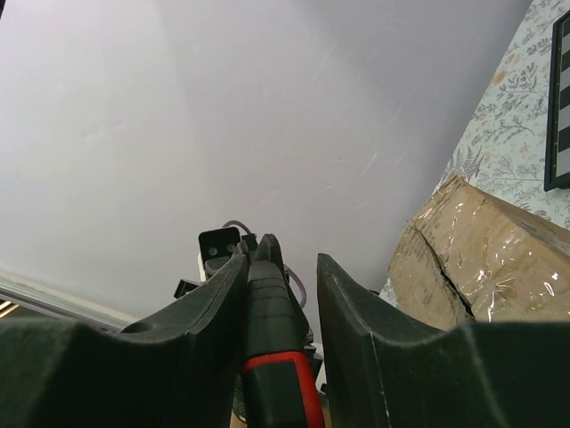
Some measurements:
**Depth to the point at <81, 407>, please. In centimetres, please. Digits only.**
3.6

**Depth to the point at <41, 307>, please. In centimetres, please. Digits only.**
77.7

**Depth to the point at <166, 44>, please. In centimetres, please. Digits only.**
70.5

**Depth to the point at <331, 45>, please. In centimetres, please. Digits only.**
71.8

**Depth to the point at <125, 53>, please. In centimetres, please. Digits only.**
70.5

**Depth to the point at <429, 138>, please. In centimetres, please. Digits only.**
76.6

